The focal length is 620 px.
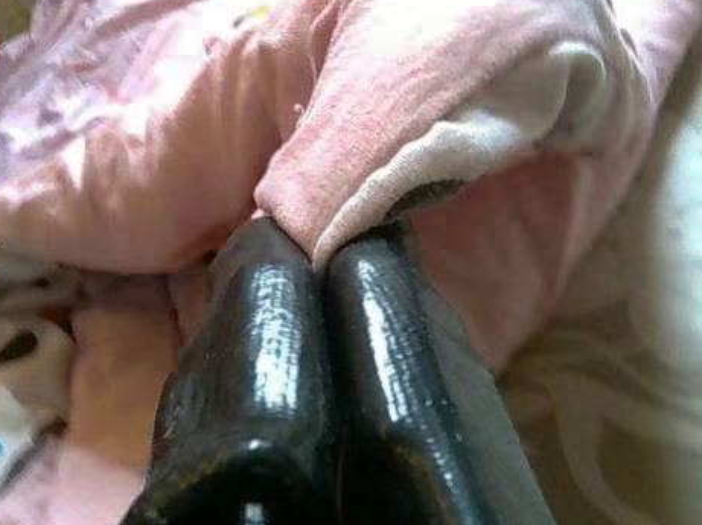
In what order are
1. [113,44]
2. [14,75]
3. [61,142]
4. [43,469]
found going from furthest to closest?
1. [14,75]
2. [113,44]
3. [61,142]
4. [43,469]

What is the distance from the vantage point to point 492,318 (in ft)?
0.678

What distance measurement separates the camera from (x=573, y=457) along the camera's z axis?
0.620ft

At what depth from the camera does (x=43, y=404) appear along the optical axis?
22.8 centimetres

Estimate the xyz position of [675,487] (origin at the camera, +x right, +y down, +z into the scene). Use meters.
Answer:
(0.088, 0.061, 0.177)

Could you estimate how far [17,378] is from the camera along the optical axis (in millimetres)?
239

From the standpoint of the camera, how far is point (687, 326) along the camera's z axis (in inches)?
7.87

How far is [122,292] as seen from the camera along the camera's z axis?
0.937 feet

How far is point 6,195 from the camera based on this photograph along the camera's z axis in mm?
228

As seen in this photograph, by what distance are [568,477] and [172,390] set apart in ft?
0.517

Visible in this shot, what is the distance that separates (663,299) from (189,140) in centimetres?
16.7

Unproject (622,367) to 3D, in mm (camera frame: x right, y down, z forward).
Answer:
(84, 32, 198)

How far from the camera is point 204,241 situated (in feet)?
0.805

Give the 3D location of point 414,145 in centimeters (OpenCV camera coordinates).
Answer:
(0.8, -1.5, 7.7)

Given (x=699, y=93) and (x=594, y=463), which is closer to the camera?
(x=594, y=463)

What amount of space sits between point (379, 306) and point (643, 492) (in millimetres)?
150

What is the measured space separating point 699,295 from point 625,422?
0.165 feet

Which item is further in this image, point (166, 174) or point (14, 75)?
point (14, 75)

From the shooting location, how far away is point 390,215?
2.99 inches

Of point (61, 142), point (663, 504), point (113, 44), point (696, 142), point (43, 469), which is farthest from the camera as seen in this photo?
point (113, 44)

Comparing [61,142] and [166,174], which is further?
[61,142]

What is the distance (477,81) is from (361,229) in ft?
0.090
